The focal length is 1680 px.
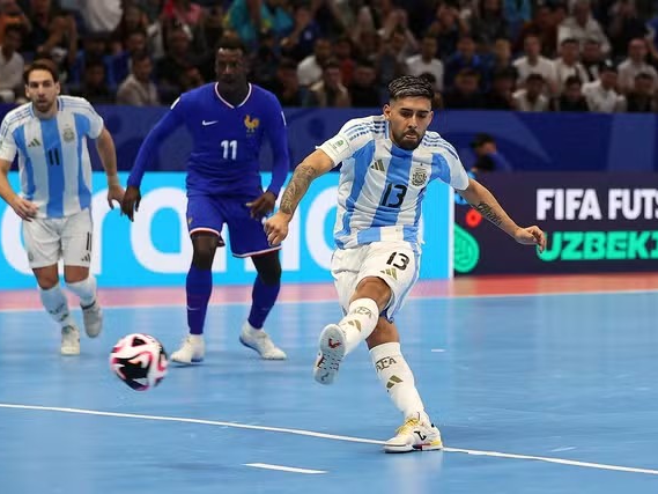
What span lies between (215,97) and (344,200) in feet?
12.0

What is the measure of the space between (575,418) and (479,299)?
29.1 ft

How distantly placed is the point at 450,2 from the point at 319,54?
3.71m

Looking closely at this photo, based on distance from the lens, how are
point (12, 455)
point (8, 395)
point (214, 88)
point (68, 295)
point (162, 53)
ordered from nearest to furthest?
point (12, 455), point (8, 395), point (214, 88), point (68, 295), point (162, 53)

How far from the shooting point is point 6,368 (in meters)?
12.3

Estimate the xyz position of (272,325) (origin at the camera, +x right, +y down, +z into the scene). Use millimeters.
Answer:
(-526, 730, 15597)

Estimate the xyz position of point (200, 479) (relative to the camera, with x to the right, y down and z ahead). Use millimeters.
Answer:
(-594, 1075, 7769)

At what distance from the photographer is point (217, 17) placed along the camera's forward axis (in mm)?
22587

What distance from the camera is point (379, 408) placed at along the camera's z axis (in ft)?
33.7

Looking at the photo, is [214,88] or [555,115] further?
[555,115]

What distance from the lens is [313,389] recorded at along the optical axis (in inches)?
443

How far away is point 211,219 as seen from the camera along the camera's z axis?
12740 millimetres

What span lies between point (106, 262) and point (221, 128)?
280 inches

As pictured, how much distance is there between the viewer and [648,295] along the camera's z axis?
19385mm

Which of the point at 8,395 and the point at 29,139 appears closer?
the point at 8,395

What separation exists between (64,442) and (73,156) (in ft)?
16.5

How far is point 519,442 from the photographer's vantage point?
8.90m

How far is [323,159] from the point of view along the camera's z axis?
8883 millimetres

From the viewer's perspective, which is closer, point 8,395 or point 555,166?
point 8,395

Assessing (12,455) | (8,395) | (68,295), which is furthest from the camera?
(68,295)

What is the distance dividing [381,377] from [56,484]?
2020 mm

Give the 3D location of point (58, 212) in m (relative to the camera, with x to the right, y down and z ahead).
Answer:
(-2.18, -0.28, 13.52)

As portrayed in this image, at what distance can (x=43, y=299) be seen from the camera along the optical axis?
13490mm
